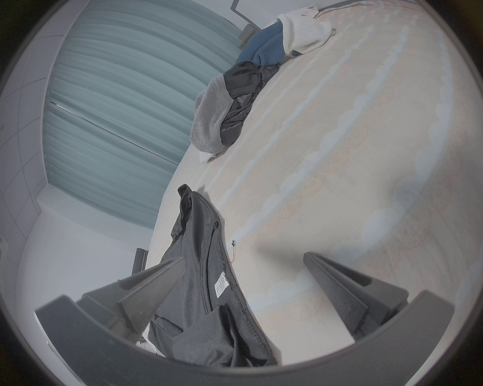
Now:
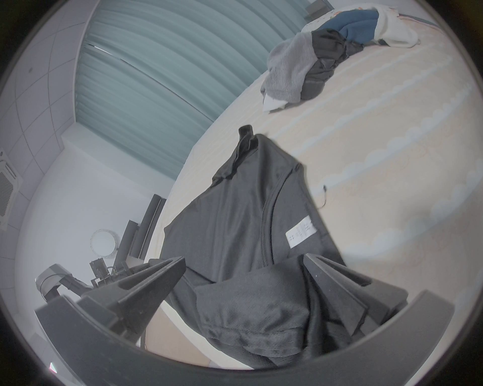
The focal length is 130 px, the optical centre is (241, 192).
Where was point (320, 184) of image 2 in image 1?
[231, 239]
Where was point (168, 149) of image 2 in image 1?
[141, 200]
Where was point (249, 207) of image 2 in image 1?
[191, 263]
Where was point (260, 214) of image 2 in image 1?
[199, 269]
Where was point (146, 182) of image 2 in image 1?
[126, 238]
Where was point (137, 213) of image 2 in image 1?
[125, 271]
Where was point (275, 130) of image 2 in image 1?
[208, 182]
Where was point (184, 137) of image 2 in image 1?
[154, 186]
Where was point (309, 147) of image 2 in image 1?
[226, 200]
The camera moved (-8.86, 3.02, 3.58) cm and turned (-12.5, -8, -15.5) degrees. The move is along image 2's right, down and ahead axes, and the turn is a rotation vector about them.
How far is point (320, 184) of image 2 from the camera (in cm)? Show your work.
In image 1: (231, 239)
Lens distortion: too large to triangulate
Depth by eye ≈ 13.3 cm
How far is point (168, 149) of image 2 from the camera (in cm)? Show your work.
In image 1: (141, 200)
Lens distortion: too large to triangulate
Depth by eye ≈ 187.6 cm
